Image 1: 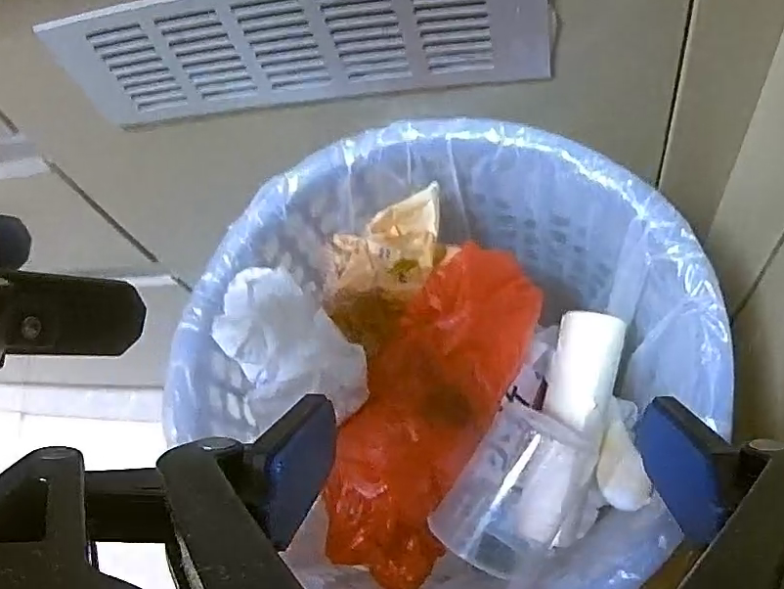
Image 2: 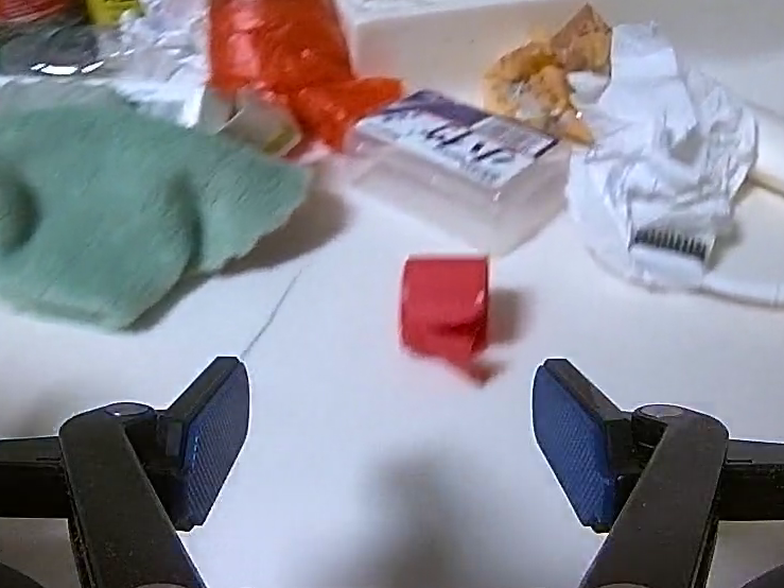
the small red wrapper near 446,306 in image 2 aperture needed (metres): 0.029
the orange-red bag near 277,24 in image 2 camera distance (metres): 0.369
